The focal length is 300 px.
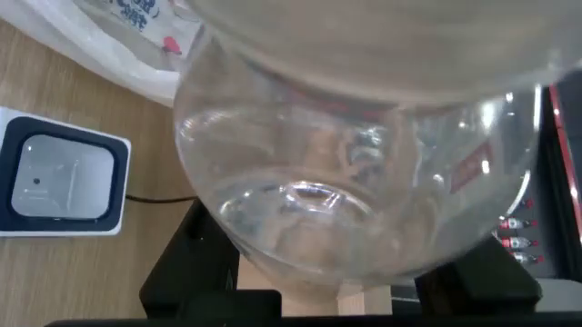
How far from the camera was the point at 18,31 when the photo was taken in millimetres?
274

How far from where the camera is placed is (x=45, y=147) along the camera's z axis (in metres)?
0.275

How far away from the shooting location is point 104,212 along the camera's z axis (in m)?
0.322

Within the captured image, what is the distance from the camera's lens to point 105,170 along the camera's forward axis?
0.325m

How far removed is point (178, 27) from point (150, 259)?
0.318 metres

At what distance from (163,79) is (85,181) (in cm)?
15.2

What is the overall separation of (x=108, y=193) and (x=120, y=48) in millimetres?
158

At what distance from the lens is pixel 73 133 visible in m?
0.298

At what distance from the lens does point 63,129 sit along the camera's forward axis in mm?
289

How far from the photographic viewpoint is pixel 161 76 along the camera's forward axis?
14.57 inches

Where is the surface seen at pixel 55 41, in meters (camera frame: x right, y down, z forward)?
(-0.235, -0.121, 0.294)

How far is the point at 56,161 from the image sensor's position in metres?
0.284

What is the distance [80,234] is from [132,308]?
114 millimetres

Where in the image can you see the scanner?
(64, 186)

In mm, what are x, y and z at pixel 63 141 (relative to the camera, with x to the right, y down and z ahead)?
(-224, -21, 289)
